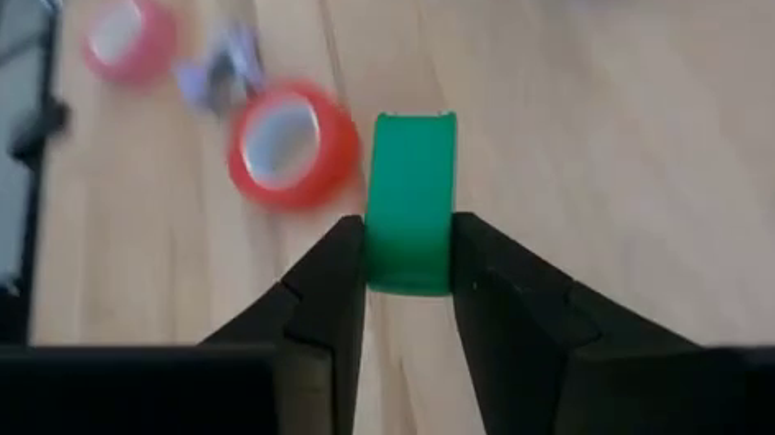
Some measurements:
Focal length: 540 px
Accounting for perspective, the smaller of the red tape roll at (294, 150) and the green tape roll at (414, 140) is the green tape roll.
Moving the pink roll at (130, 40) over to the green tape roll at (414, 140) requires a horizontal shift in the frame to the right.
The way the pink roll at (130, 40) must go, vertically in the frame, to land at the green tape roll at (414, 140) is down.
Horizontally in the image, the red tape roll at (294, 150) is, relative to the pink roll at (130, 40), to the right.
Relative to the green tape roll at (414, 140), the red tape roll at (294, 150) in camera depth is farther.
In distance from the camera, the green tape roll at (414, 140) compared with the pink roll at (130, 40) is closer.
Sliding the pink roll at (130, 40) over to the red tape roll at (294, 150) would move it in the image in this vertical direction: down.
